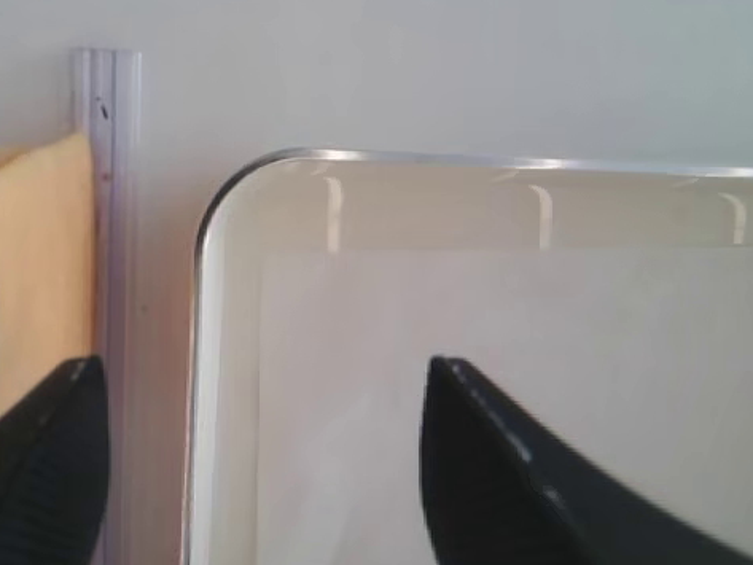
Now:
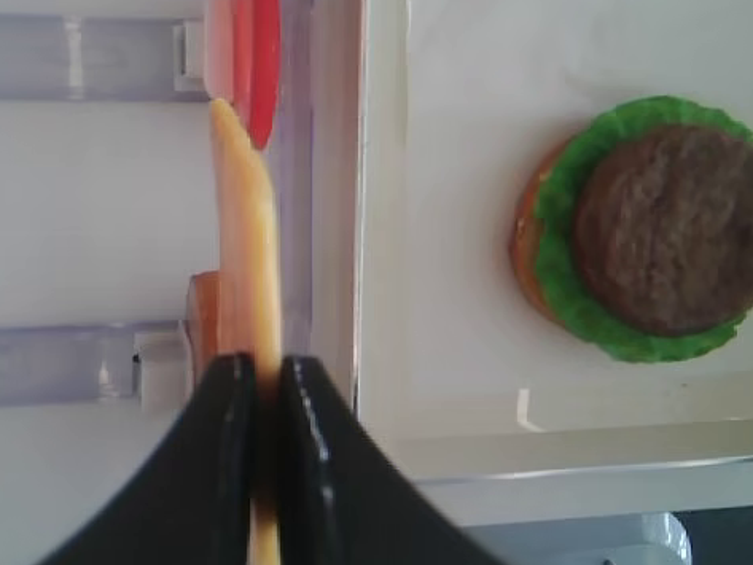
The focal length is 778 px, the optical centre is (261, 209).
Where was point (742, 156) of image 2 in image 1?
out of view
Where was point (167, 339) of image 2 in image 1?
out of view
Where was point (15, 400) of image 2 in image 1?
out of view
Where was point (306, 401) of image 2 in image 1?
on the gripper
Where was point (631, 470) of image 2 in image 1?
out of view
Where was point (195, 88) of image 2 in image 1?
out of view
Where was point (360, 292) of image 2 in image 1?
out of view
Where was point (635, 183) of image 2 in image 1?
out of view
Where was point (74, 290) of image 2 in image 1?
out of view
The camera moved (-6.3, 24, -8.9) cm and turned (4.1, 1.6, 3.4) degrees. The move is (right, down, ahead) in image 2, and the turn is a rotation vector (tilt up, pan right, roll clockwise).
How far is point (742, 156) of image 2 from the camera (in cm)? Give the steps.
In image 1: out of view, so can't triangulate
Depth by eye ≈ 32.3 cm
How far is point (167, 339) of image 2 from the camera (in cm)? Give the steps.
In image 1: out of view, so can't triangulate
Depth by eye ≈ 31.7 cm
